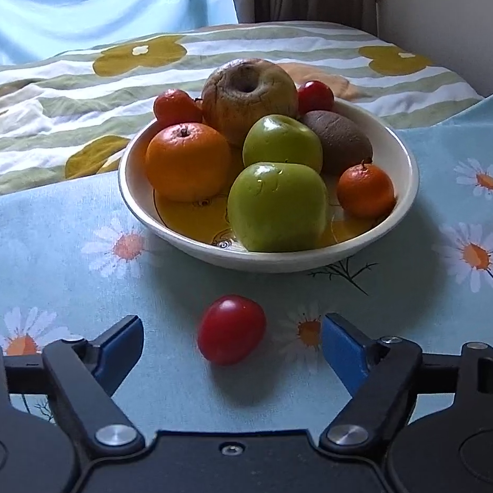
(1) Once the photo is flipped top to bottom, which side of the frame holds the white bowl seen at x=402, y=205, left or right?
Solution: Right.
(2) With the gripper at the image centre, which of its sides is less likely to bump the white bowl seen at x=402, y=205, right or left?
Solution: Left.
